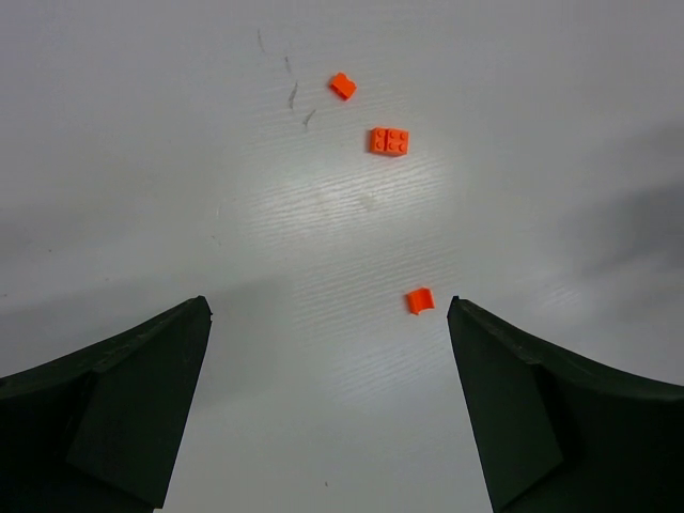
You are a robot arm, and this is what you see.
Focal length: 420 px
Estimate the camera's range to the spot at pixel <339, 463>. Use centimeters. Leave out the unit.
30.4
Could you tell me how far apart the spot at pixel <24, 214> and the spot at pixel <339, 463> really are, in centimeters? Leave out the unit.
25.7
Could you estimate how far the spot at pixel <594, 315> is from the camera, in centimeters? Leave out the unit.
38.4
Measure the spot at pixel <640, 198> to the spot at pixel <487, 119>, straight line. Use centimeters. Leave out the unit.
18.8
